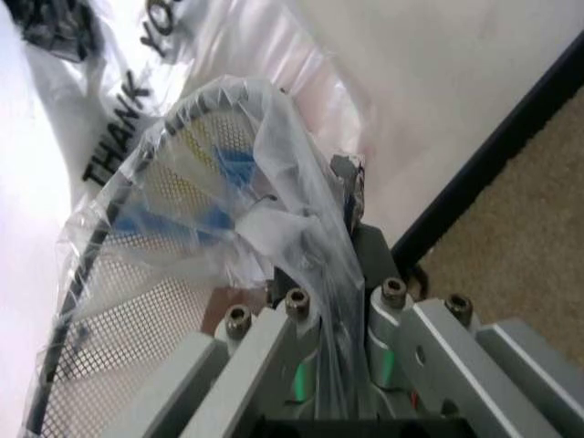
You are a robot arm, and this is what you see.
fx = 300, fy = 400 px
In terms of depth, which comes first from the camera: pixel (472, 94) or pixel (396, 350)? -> pixel (396, 350)
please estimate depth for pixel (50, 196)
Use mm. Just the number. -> 426
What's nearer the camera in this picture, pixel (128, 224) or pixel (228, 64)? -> pixel (128, 224)
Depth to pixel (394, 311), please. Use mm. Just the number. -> 97
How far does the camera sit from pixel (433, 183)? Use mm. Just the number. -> 464
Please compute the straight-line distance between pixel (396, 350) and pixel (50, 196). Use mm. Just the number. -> 507
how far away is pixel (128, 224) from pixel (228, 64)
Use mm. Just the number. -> 179
